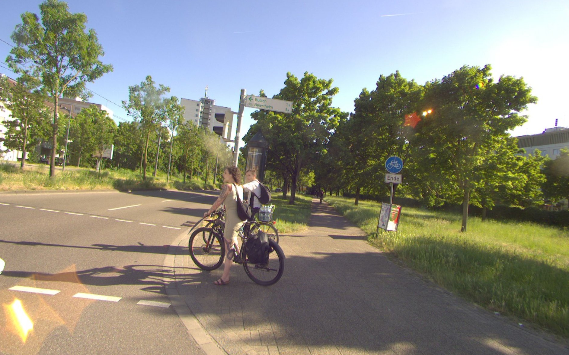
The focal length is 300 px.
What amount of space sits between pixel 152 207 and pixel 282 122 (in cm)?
1152

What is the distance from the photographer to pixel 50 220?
24.6ft

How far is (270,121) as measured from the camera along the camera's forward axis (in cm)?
2121

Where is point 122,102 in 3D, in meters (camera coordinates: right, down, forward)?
(-12.40, -5.53, 22.89)

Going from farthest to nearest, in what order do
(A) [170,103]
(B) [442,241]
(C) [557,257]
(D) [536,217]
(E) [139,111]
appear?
(D) [536,217] > (A) [170,103] > (E) [139,111] > (C) [557,257] > (B) [442,241]

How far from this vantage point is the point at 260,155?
21.1 m

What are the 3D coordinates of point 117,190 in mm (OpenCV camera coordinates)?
(-10158, 738, 18116)

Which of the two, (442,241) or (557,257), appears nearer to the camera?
(442,241)

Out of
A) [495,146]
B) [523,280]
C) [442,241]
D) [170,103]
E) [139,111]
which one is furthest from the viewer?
[170,103]

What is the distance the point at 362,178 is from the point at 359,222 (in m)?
13.6

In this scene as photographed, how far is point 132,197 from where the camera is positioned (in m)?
16.6

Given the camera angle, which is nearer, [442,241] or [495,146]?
[442,241]

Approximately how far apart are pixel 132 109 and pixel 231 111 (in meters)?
18.9

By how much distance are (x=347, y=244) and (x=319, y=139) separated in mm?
14043

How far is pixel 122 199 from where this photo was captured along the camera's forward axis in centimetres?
1495

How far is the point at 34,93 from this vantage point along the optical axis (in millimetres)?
25155

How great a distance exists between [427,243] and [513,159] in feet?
34.9

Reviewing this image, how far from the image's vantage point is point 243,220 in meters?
4.46

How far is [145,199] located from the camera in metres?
16.5

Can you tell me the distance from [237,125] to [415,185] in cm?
2126

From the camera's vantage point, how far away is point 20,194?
11.0 m

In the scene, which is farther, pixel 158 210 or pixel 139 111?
pixel 139 111

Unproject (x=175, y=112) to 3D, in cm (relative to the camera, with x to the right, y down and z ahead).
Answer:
(-868, -498, 2382)
